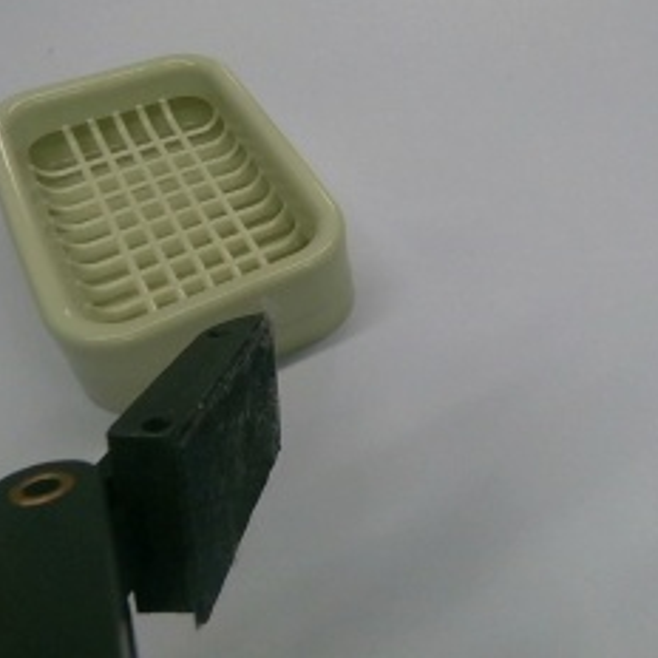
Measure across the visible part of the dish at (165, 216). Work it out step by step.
Actual size ≈ 8.4 cm
Edges: (24, 266), (310, 173)
Apparent size = √((310 - 24)² + (266 - 173)²) = 301 px
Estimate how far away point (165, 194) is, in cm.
20.6
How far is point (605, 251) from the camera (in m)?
0.224
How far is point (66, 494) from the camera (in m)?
0.065
